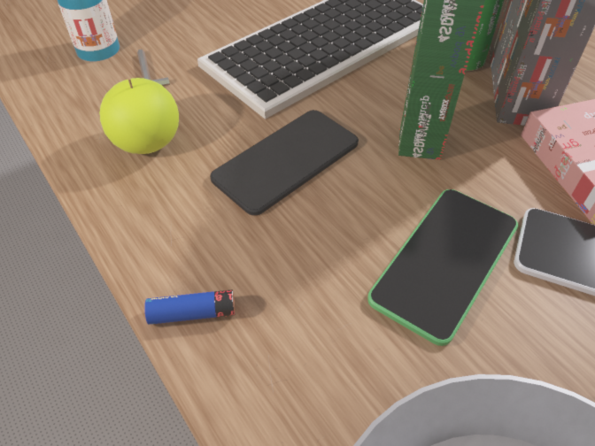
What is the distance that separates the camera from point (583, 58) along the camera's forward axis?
26.74 inches

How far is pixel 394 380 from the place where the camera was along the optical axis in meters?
0.42

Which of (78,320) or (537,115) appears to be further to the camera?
(78,320)

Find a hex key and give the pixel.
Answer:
(146,70)

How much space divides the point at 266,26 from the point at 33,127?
307mm

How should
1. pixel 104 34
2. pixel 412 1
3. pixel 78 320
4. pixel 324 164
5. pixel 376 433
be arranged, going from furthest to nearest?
pixel 78 320, pixel 412 1, pixel 104 34, pixel 324 164, pixel 376 433

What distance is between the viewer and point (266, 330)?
17.48 inches

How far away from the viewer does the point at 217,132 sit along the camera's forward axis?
23.44 inches

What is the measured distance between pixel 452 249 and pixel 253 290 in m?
0.18

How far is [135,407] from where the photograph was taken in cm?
104.7

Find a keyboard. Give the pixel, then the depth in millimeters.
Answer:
(310, 49), 663 millimeters

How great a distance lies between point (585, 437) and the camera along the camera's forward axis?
36.6 centimetres

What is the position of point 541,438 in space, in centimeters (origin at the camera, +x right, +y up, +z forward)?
(16.9, -15.0, 37.9)

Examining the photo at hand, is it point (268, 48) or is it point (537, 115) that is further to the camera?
point (268, 48)

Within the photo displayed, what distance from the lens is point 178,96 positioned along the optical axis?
634 millimetres

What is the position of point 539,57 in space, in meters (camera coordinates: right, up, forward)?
(0.237, 0.162, 0.535)

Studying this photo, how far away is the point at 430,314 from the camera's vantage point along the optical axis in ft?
1.45

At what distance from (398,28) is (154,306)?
1.547ft

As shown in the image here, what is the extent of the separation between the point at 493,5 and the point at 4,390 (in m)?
1.08

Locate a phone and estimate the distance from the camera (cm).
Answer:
(443, 266), 47.3 cm

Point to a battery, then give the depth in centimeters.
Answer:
(189, 307), 43.6 centimeters
